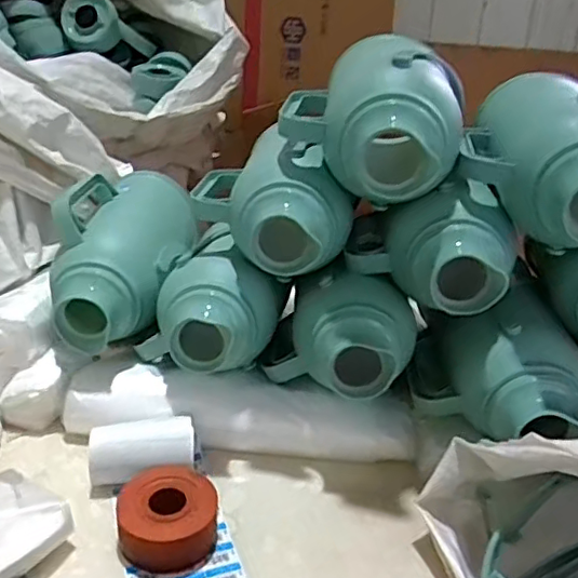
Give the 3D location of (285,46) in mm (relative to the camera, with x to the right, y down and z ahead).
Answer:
(-14, -1057, 2774)

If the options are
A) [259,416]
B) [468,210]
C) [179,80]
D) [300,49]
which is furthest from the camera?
[300,49]

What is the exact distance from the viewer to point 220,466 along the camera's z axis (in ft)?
2.46

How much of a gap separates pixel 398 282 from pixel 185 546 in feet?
1.20

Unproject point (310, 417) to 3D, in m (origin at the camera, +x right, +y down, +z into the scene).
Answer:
(0.026, 0.155, 0.761)

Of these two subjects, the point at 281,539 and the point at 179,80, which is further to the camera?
the point at 179,80

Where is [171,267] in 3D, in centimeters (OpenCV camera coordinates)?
(-14.8, -2.7, 79.6)

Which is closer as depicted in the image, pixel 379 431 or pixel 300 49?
pixel 379 431

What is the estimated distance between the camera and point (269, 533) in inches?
25.87

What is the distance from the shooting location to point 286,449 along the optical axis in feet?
2.48

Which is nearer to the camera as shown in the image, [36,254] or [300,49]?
[36,254]

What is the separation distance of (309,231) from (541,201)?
233 millimetres

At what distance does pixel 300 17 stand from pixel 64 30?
4.066ft

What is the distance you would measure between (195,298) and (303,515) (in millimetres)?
270

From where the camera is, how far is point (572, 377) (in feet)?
2.21

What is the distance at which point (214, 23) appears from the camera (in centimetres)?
192.1

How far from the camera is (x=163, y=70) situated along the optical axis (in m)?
1.81

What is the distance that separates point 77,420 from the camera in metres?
0.74

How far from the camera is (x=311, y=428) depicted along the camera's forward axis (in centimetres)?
75.8

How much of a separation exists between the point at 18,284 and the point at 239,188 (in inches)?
14.24

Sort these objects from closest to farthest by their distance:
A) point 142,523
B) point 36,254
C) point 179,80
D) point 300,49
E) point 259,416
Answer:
point 142,523, point 259,416, point 36,254, point 179,80, point 300,49

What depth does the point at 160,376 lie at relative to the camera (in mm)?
773

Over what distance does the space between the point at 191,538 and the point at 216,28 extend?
1.65 metres
